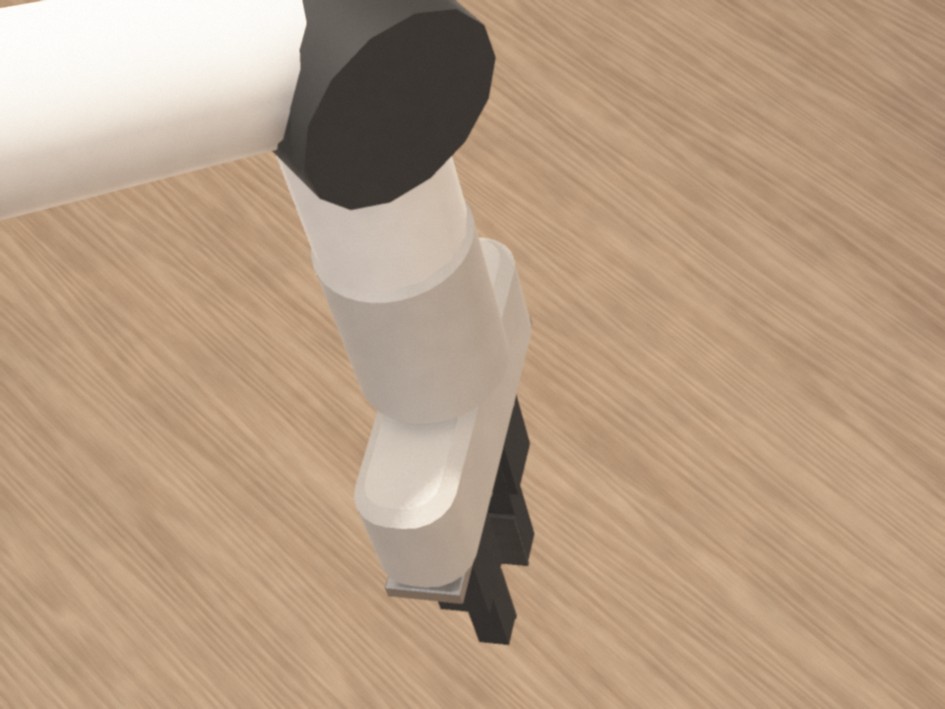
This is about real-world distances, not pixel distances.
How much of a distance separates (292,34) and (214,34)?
0.83 inches

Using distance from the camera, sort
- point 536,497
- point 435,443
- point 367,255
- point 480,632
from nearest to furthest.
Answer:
point 367,255 → point 435,443 → point 480,632 → point 536,497

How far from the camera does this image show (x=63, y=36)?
0.40 metres

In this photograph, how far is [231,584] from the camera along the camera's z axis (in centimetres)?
185.8

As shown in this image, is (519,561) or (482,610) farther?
(519,561)

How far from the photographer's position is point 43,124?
0.39 metres

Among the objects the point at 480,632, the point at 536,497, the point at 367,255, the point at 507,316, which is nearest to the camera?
the point at 367,255

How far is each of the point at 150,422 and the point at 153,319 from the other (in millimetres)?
137

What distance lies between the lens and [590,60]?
2.28 metres

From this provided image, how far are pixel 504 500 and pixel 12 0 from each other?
6.208 ft

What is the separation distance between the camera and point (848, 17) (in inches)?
90.73

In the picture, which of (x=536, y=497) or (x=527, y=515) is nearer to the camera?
(x=527, y=515)

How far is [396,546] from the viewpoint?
55.4 centimetres

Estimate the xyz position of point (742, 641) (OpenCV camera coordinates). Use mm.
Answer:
(253, 269, 1798)

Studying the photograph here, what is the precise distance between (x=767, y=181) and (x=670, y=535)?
1.580ft

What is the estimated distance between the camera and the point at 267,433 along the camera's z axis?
196.5 centimetres

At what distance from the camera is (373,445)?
56.1 centimetres

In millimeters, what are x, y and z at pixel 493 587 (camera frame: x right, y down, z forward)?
(7, 76, 623)

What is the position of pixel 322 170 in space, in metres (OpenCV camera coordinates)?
(-0.035, -0.043, 0.451)

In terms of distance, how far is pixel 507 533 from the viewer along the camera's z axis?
663 millimetres

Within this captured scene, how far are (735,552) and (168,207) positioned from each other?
760 millimetres

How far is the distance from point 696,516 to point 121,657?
0.57 m
